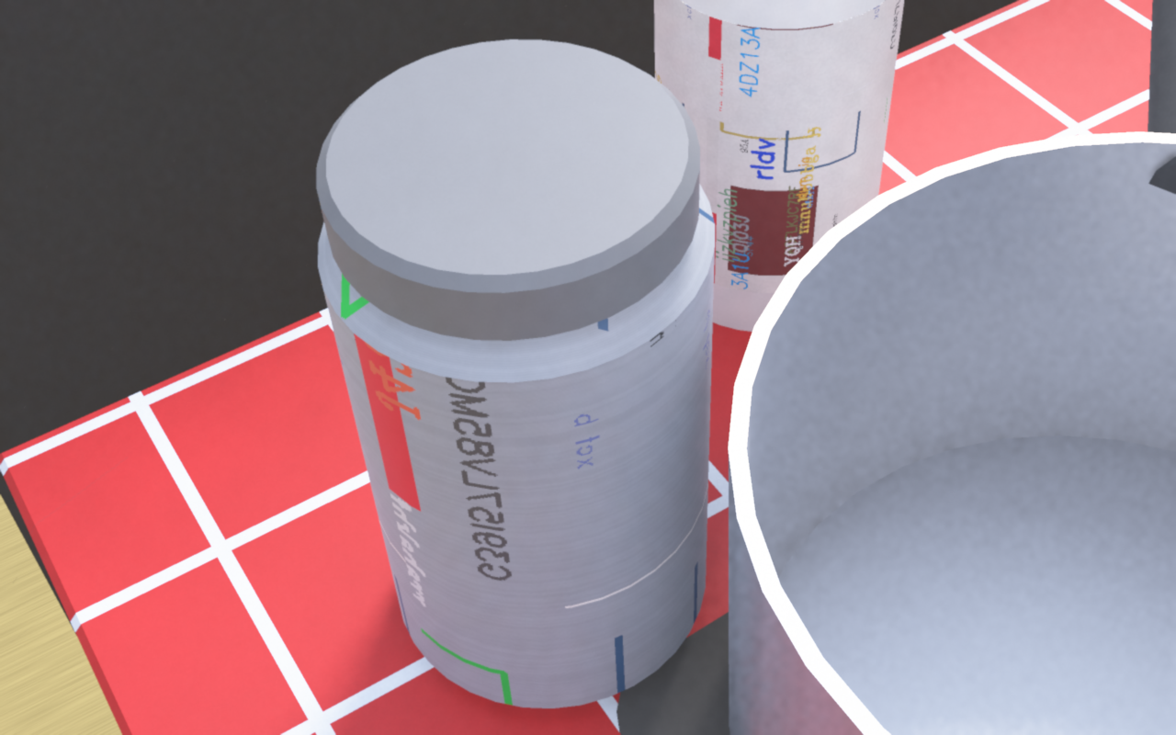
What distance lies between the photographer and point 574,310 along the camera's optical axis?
24.5 centimetres

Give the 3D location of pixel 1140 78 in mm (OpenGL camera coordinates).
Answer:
(173, 91, -477)

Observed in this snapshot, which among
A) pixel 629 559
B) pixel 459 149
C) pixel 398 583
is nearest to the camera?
pixel 459 149

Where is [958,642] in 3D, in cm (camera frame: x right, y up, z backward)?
(8.2, -6.1, -33.8)

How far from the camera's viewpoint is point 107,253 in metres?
0.554

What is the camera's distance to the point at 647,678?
1.114ft

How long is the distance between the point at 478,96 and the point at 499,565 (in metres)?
0.088

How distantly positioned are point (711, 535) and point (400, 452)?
4.47 inches

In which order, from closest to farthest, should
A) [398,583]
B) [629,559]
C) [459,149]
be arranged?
[459,149], [629,559], [398,583]

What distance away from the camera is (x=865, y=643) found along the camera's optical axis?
13.33 inches

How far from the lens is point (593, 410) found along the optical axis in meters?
0.259

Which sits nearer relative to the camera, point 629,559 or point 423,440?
point 423,440

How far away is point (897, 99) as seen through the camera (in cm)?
47.5

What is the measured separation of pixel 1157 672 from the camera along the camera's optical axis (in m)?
0.331

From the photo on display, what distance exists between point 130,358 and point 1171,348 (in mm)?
396

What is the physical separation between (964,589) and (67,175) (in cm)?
34.0

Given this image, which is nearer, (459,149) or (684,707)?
(459,149)

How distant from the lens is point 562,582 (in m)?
0.294

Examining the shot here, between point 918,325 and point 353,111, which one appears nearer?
point 353,111

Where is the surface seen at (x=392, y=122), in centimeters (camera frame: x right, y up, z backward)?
(-3.4, 4.3, -26.5)

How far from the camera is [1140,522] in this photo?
35.7 cm

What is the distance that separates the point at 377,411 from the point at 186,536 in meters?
0.122

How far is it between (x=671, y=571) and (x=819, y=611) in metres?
0.050
